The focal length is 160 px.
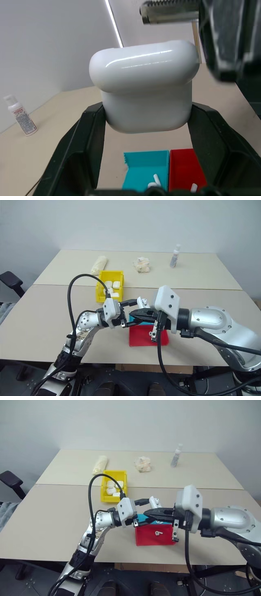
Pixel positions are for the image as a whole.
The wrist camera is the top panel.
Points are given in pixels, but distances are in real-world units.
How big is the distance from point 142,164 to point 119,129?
0.18 metres

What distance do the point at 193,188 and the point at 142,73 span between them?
0.18m

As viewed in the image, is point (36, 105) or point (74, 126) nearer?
point (74, 126)

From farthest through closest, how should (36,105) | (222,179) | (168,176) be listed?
(36,105) > (168,176) > (222,179)

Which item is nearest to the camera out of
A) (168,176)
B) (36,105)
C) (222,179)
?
(222,179)

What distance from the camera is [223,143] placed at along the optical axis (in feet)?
0.20

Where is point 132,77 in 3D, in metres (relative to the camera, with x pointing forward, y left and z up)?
(0.067, -0.001, 0.009)

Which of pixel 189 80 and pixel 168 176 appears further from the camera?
pixel 168 176

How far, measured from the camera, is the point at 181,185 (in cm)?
20.1

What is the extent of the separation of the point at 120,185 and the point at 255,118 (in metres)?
0.25

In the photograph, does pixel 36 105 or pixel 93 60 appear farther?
pixel 36 105

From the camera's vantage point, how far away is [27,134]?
477 millimetres

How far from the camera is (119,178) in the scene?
0.793ft

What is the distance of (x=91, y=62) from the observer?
0.07 m

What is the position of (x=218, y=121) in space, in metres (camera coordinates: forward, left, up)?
(0.068, -0.038, -0.010)

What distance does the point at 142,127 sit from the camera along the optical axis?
0.293ft

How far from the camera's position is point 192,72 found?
2.62 inches

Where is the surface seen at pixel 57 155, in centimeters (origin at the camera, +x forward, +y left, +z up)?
(6.1, 2.7, -2.1)

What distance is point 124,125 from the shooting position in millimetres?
89

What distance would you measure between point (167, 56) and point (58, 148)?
56mm

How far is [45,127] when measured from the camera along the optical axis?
19.50 inches
